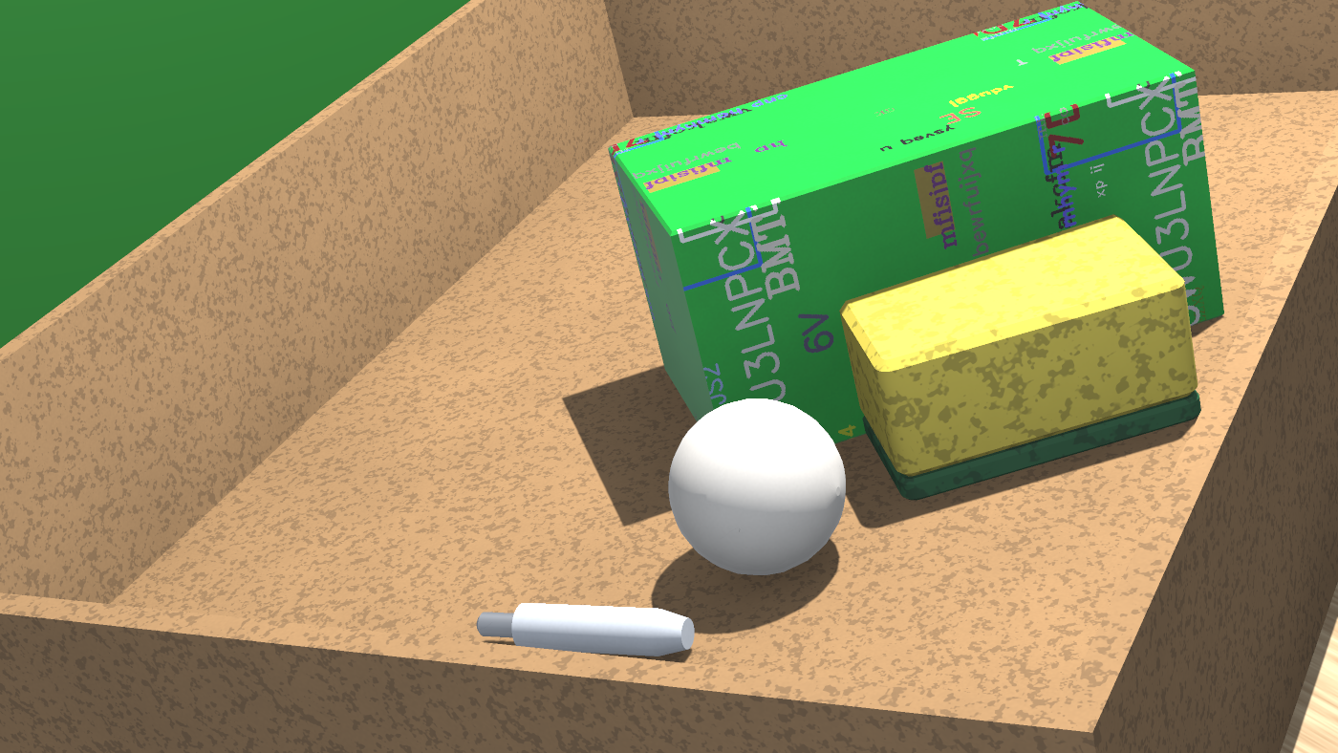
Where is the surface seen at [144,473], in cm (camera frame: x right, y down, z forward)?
(-13.6, 2.5, 55.2)

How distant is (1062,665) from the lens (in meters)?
0.431

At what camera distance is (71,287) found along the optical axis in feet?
3.515

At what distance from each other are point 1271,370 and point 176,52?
0.780 meters

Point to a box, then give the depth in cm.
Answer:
(903, 196), 50.6 cm

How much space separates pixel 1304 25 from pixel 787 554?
0.921 ft

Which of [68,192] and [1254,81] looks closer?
[1254,81]

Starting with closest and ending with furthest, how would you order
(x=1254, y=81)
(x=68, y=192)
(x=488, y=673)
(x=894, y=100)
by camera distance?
(x=488, y=673) < (x=894, y=100) < (x=1254, y=81) < (x=68, y=192)

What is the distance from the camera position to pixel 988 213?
51.4 cm

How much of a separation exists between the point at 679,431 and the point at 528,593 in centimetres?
7.4

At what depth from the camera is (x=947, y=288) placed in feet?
1.665

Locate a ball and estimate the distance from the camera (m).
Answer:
(757, 486), 0.461 m

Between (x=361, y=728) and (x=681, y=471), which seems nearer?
(x=361, y=728)

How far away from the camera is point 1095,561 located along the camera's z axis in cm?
46.1

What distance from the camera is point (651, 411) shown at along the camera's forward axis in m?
0.567

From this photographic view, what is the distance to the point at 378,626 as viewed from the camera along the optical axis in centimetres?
50.4

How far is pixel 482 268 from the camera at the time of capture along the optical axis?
0.679 metres

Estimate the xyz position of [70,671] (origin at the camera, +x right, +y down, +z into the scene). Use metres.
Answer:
(-0.112, 0.055, 0.399)

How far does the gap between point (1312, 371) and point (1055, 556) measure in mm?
77
